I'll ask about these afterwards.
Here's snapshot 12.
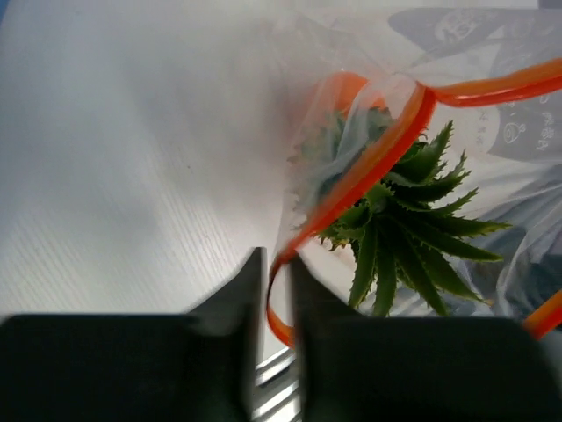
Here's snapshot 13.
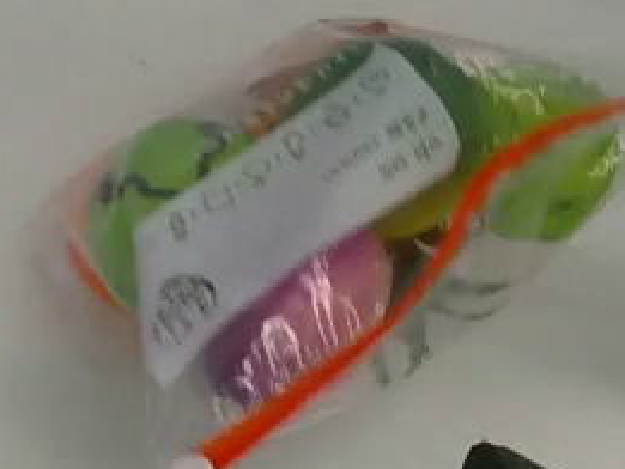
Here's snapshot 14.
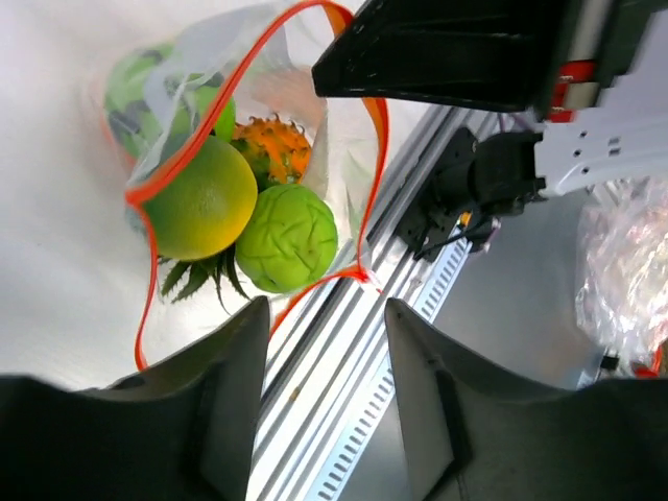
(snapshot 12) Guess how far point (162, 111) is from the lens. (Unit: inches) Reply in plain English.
The z-distance from the camera to point (162, 111) is 11.3 inches.
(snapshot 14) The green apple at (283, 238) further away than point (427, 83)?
yes
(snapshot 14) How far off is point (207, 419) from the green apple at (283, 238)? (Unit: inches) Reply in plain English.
A string stretched from the green apple at (283, 238) to point (207, 419) would measure 7.4 inches.
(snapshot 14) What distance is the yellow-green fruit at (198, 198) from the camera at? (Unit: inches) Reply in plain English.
The range from the camera to the yellow-green fruit at (198, 198) is 8.9 inches.
